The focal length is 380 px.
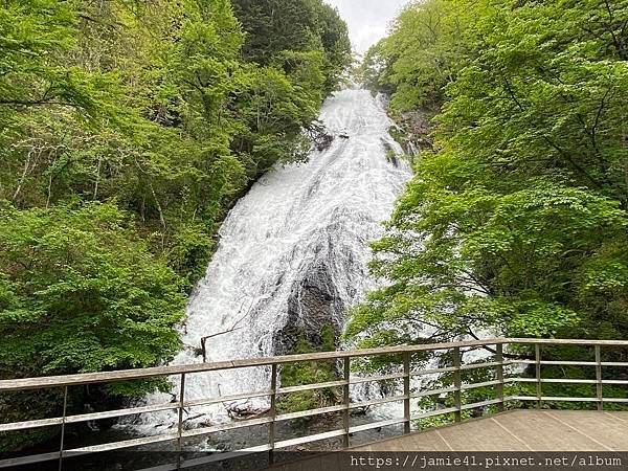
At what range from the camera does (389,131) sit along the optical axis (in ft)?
63.7

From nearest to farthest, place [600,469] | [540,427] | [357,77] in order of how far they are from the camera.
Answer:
1. [600,469]
2. [540,427]
3. [357,77]

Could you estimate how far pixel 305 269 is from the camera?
32.9 ft

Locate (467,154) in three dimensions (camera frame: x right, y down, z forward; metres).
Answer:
(2.64, -1.40, 6.62)

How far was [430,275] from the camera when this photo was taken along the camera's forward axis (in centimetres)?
566

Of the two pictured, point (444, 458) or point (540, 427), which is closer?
point (444, 458)

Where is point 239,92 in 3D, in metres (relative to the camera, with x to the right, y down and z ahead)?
(-3.08, -5.88, 15.81)

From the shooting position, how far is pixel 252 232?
518 inches

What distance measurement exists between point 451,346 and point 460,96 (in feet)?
15.7

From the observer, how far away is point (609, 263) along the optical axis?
15.3ft

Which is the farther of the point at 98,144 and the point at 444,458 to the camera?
the point at 98,144

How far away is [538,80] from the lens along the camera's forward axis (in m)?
5.53

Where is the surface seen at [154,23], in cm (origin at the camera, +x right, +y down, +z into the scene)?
(-308, -410, 743)

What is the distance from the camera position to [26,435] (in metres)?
5.82

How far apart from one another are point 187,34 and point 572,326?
492 inches

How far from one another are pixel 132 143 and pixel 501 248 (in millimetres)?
8284

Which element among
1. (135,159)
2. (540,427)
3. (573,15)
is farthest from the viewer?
(135,159)

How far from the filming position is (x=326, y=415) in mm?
7047

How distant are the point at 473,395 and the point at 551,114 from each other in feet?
13.7

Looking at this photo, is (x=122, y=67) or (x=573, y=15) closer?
(x=573, y=15)

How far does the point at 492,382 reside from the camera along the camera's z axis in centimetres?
399

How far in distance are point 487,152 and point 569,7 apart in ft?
9.33

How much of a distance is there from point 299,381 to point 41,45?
652cm
